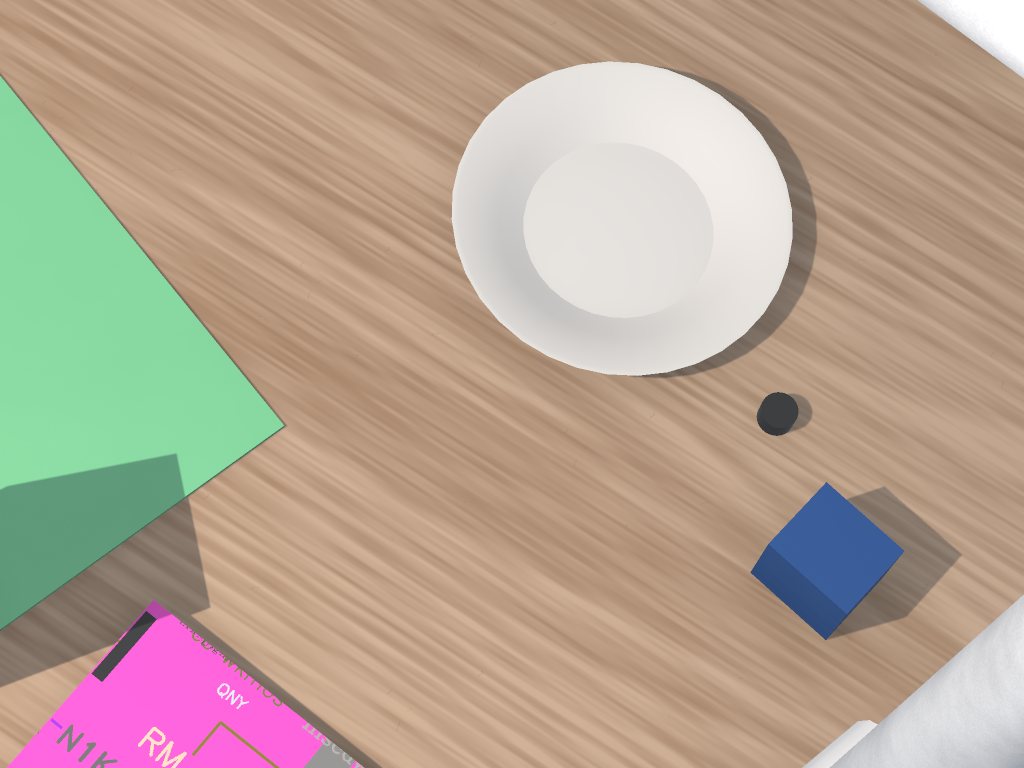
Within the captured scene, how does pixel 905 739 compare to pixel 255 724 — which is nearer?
pixel 905 739

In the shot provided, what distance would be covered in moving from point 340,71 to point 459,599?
0.289 metres

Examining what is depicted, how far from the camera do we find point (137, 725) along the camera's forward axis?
44.63 inches

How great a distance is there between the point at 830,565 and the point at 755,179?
0.713 feet

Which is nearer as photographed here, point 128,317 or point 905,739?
point 905,739

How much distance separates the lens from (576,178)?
49.63 inches

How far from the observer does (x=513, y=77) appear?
1282 millimetres

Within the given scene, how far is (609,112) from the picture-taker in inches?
49.92

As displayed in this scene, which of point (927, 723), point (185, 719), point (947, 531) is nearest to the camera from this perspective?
point (927, 723)

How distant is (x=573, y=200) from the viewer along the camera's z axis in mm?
1256

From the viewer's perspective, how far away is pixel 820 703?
3.867 ft

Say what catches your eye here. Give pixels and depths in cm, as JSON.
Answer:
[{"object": "block", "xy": [826, 560], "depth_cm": 115.3}]

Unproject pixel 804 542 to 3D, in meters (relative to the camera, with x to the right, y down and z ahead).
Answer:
(0.138, 0.075, 1.155)

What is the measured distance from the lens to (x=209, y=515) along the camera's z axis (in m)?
1.186

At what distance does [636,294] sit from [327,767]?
0.288 metres

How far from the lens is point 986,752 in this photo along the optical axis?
79.1cm

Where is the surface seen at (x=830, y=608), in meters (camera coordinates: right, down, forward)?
(0.150, 0.106, 1.155)

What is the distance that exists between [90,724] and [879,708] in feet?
1.227
